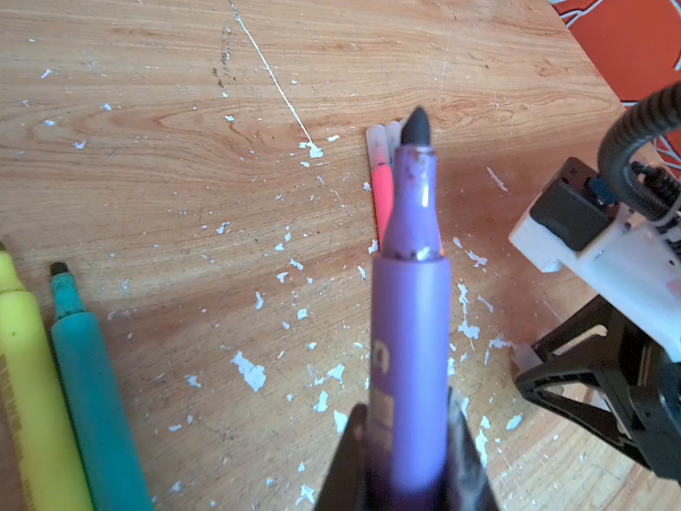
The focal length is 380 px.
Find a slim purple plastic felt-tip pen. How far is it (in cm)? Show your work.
Pixel: (412, 274)
Endpoints: (371, 332), (449, 334)
Apparent size = sqrt((449 - 371)^2 + (334 - 332)^2) = 78 px
Actual size ≈ 1.4 cm
Depth = focal length * actual size / apparent size = 380 * 1.4 / 78 = 6.8 cm
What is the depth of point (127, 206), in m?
0.196
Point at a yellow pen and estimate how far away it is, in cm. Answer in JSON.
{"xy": [50, 465], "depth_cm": 13.5}
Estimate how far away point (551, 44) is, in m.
0.575
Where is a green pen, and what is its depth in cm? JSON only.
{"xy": [121, 503], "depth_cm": 14.0}
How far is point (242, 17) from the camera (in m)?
0.298
